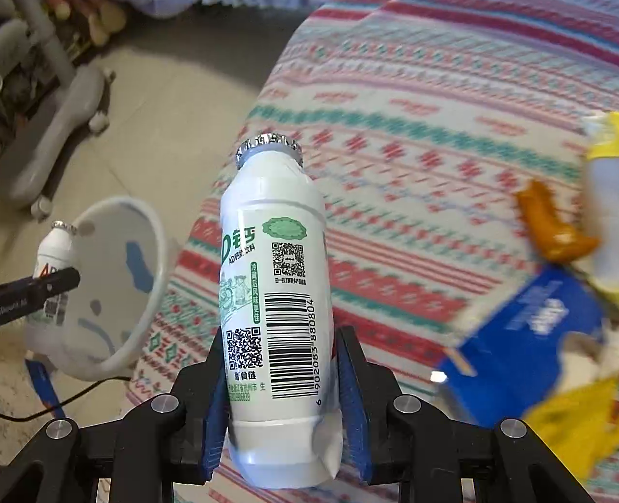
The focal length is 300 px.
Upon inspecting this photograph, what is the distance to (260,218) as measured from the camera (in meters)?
0.100

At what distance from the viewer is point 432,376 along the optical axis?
0.151 meters

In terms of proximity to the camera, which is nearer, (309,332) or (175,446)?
(175,446)

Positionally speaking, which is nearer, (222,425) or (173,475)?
(173,475)

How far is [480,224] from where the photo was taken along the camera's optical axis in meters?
0.171

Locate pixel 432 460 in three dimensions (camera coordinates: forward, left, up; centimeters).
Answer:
(5.5, -2.8, -4.6)

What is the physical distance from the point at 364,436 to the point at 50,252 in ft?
0.998

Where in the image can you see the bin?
[158, 252]

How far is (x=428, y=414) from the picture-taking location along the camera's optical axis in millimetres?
70

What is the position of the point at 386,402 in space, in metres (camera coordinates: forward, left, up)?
(0.078, -0.021, -0.040)

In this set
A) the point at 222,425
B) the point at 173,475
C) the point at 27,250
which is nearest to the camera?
the point at 173,475

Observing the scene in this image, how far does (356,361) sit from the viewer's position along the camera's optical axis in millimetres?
93

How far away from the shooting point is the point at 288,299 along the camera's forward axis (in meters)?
0.096

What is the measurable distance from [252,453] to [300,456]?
0.015m

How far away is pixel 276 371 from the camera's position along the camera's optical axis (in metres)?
0.090

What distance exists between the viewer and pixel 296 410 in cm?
8.8
